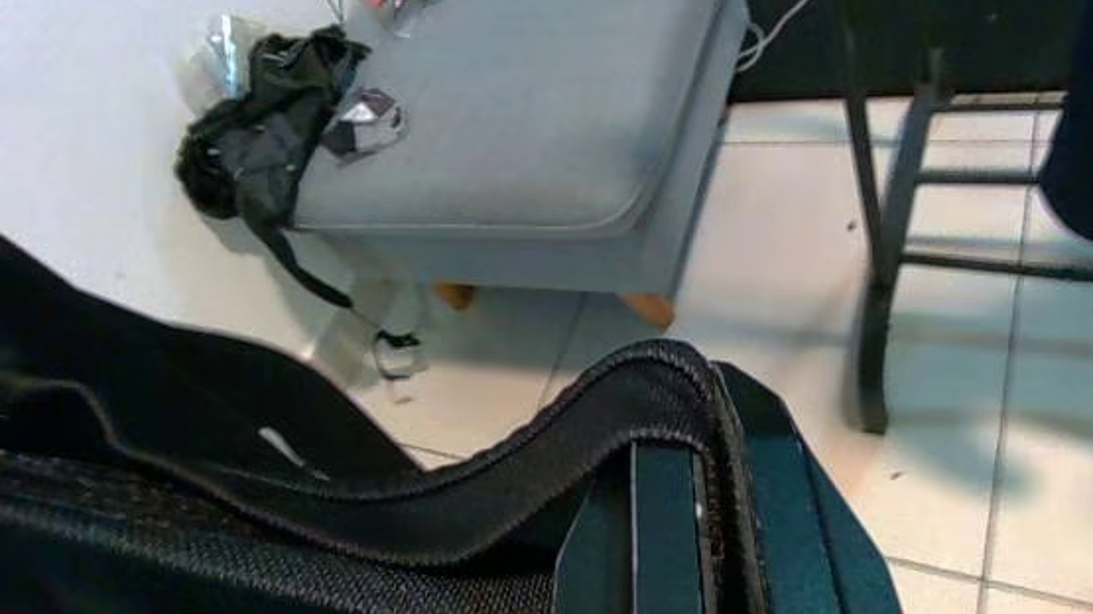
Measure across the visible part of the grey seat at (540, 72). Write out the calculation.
Real size: about 48.3 cm
Endpoints: (356, 25), (719, 118)
Size in pixels = sqrt((719 - 356)^2 + (118 - 25)^2) = 375 px
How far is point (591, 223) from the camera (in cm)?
76.8
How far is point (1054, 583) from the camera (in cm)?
73.3
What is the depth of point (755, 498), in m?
0.079
